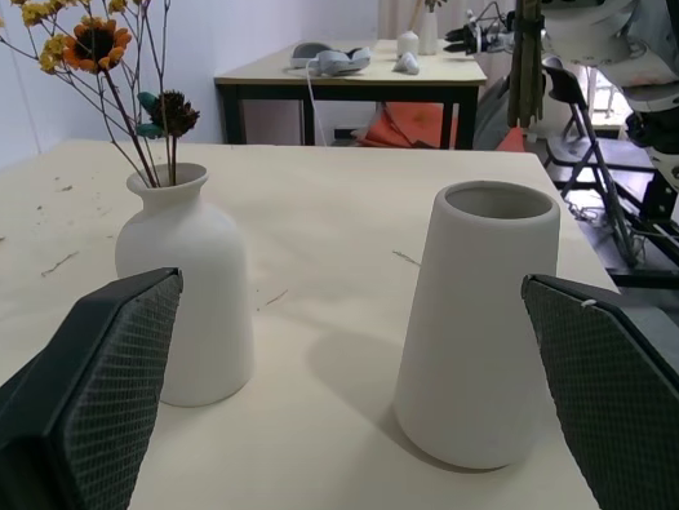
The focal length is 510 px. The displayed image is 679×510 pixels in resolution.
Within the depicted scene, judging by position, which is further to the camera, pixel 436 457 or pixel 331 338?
pixel 331 338

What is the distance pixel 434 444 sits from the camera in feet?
0.88

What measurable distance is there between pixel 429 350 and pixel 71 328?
206 millimetres

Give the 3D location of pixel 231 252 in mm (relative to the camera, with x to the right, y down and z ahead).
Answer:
(-63, -1, 296)

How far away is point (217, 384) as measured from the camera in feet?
1.04

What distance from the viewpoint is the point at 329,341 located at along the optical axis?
38.4cm

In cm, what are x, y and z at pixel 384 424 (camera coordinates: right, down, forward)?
(2.6, 10.2, 30.7)

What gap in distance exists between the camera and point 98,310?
74mm

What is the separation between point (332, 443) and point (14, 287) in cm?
34.5

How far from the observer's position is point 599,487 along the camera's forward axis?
79 mm

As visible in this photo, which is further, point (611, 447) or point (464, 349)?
point (464, 349)

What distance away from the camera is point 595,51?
12.07 inches

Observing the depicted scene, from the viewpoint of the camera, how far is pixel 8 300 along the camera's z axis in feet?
1.43

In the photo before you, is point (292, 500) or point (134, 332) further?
point (292, 500)

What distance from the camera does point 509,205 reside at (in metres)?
0.25

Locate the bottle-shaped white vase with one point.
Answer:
[186, 300]

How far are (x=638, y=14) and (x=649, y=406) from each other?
30.2cm
